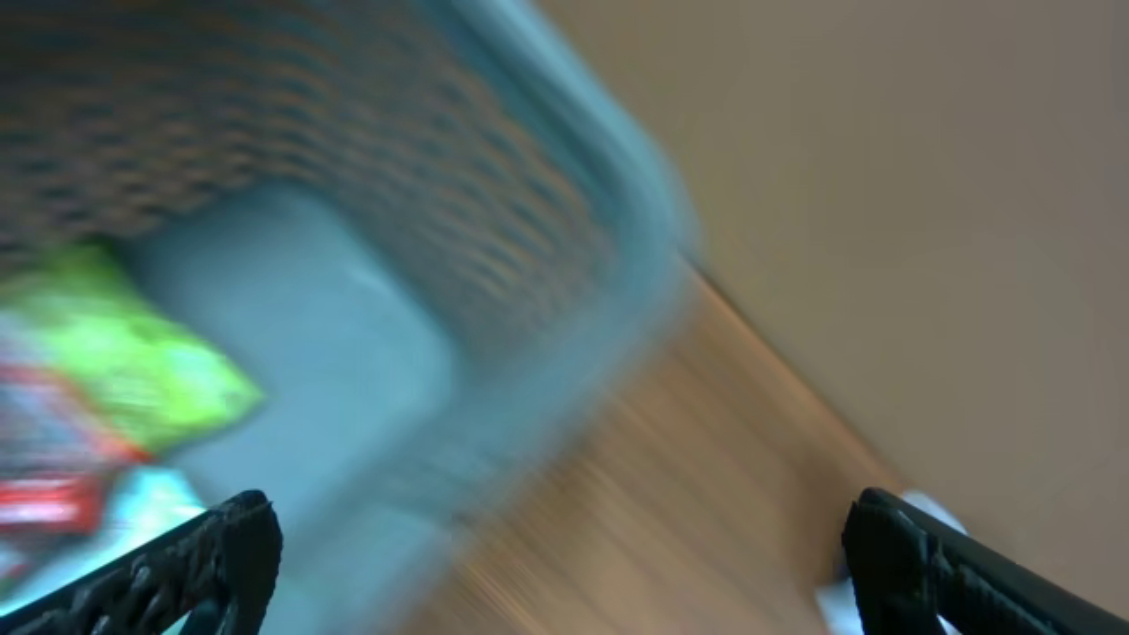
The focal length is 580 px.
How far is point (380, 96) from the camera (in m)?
0.32
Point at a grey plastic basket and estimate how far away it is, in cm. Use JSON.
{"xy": [420, 108], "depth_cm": 30.7}
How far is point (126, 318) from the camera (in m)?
0.35
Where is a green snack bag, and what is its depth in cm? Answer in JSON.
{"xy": [166, 388], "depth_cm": 34.8}
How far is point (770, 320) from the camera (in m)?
0.61
